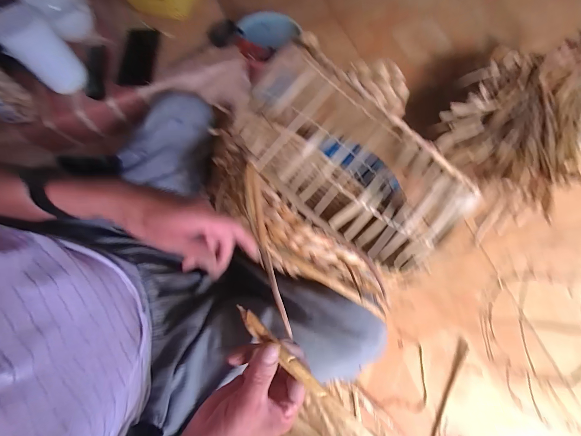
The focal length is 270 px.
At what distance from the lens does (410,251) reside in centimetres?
47.0

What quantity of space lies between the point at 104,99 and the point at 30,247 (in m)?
0.430

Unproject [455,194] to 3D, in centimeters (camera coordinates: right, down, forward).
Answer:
(25.3, -3.5, 41.4)

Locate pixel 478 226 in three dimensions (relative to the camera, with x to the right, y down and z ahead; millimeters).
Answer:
(572, 28, 824)

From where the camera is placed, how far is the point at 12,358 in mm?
218

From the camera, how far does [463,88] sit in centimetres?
92.2

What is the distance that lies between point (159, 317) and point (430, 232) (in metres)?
0.430

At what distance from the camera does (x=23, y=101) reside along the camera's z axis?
0.546 meters

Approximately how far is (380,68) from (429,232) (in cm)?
26.2

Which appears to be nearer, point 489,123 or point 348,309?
point 348,309

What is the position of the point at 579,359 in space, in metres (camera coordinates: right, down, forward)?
(0.844, 0.415, 0.789)

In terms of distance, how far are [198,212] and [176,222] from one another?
0.025m

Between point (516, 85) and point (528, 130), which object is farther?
point (516, 85)

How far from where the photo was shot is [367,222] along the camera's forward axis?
407 millimetres

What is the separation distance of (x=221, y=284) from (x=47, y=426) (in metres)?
0.291

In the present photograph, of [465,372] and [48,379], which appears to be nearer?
[48,379]

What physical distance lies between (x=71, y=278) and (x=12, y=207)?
4.25 inches

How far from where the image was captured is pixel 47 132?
577 millimetres

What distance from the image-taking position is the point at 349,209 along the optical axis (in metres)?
0.394

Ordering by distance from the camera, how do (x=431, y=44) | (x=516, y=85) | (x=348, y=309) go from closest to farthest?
(x=348, y=309)
(x=516, y=85)
(x=431, y=44)

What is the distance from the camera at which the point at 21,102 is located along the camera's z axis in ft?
1.778

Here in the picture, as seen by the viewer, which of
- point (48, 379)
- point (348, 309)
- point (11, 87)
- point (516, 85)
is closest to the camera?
point (48, 379)

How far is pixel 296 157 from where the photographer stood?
15.64 inches
